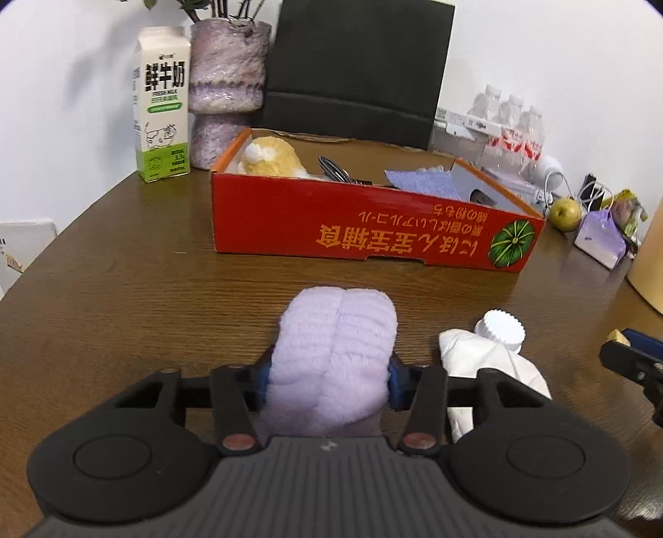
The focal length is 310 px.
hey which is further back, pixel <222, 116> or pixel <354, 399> Pixel <222, 116>
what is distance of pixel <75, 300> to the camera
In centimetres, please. 17.8 cm
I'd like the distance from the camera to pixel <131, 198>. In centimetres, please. 33.2 cm
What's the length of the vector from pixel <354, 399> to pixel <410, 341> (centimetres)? 10.6 cm
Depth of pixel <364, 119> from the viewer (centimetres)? 41.3 cm
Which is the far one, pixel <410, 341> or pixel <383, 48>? Pixel <383, 48>
